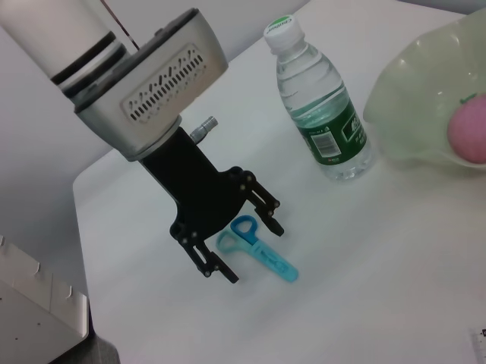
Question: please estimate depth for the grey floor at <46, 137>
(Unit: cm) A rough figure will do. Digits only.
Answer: 80

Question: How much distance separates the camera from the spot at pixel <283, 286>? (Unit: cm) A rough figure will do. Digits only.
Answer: 44

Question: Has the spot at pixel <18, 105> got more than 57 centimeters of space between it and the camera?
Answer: yes

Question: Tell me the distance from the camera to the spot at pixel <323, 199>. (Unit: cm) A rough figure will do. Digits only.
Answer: 49

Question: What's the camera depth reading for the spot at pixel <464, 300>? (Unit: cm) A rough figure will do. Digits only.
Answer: 34

